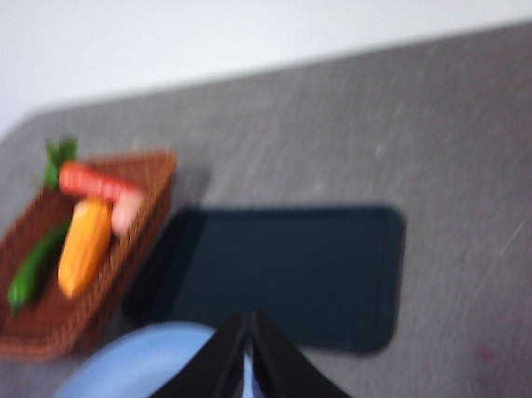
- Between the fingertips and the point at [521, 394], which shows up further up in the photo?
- In the photo, the fingertips appear further up.
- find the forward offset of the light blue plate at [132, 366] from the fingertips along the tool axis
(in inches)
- Around 7.8 inches to go.
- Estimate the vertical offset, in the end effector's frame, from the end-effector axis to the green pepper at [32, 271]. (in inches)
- The gripper should go 6.1 inches down.
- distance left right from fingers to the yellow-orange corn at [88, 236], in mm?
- Estimate: 176 millimeters left.
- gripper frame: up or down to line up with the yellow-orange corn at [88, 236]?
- You'd move down.
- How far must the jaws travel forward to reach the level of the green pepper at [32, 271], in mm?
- It's 323 millimeters.
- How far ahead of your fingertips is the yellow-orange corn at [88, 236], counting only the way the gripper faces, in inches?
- Approximately 12.9 inches.
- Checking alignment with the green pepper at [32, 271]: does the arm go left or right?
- Pretty sure it's left.
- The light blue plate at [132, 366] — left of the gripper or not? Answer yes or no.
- Yes
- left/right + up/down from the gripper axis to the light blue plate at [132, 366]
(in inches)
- Shift 4.0 inches left and 7.2 inches down.
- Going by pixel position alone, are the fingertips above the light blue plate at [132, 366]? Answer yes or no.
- Yes.
